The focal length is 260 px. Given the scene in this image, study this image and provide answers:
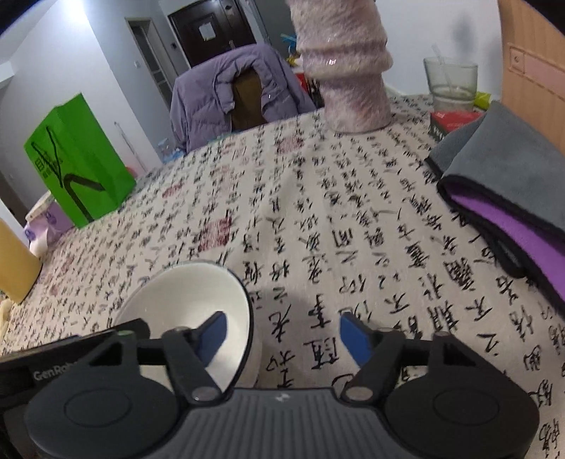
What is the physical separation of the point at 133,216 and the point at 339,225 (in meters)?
0.373

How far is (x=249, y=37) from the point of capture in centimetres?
328.5

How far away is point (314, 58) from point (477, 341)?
0.381m

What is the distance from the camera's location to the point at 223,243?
0.284 m

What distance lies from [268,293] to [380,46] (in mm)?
355

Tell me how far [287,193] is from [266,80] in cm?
82.3

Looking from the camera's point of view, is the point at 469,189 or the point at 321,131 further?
the point at 321,131

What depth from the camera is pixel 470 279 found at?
6.56 inches

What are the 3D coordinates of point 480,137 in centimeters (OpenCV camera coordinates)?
(18.3, -11.0, 17.4)

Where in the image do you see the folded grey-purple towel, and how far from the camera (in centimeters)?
(494,170), 15.4 centimeters

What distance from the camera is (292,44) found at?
1810 millimetres

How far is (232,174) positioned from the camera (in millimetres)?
391

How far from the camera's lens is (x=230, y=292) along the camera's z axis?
0.159 meters

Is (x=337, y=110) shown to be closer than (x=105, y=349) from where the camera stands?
No

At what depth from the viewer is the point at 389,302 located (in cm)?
18.1

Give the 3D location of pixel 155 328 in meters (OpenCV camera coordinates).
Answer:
(-0.087, 0.049, 0.158)

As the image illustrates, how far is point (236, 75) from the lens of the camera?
865 mm

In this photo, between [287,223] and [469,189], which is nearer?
[469,189]
